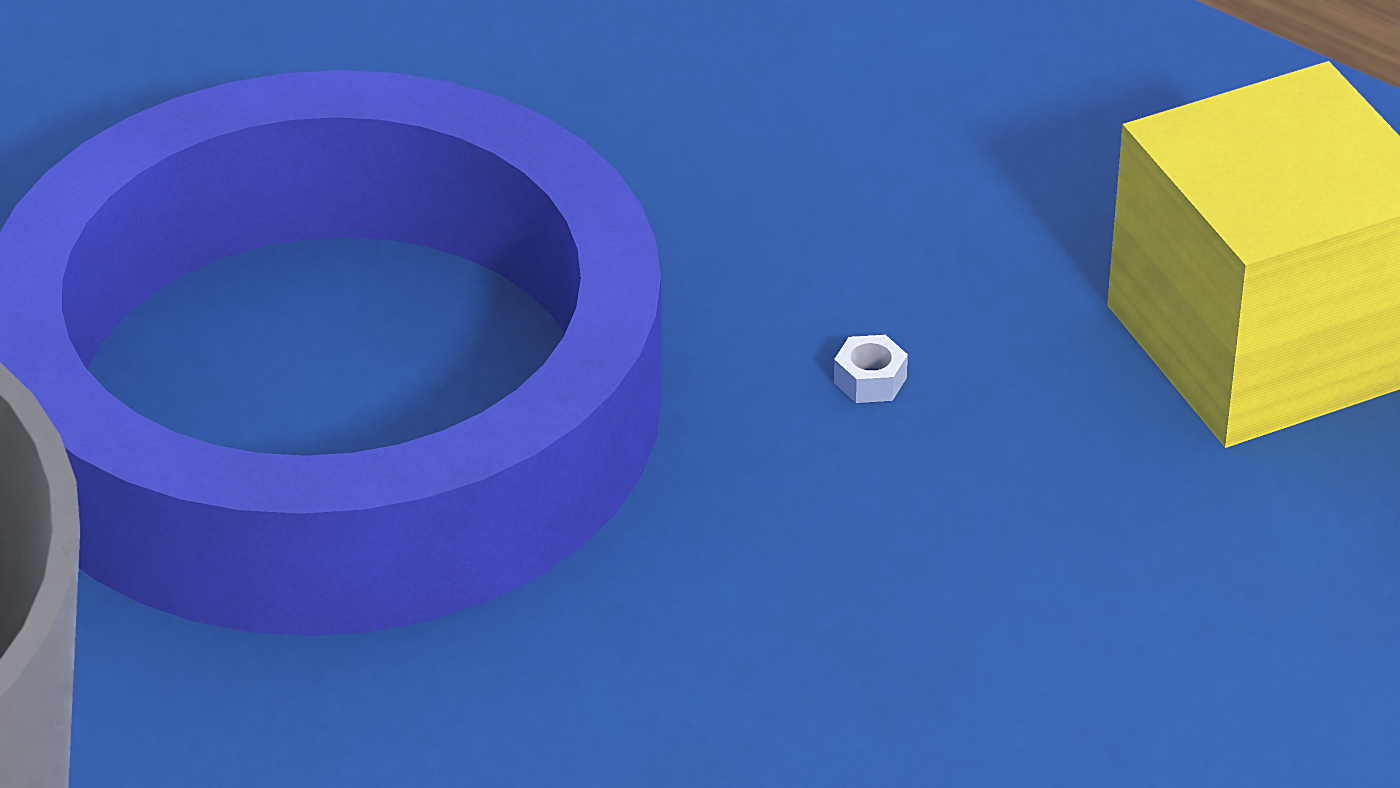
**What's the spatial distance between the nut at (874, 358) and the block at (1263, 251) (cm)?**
around 6.6 centimeters

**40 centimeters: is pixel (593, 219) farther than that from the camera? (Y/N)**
Y

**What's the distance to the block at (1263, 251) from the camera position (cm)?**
around 62.5 centimeters

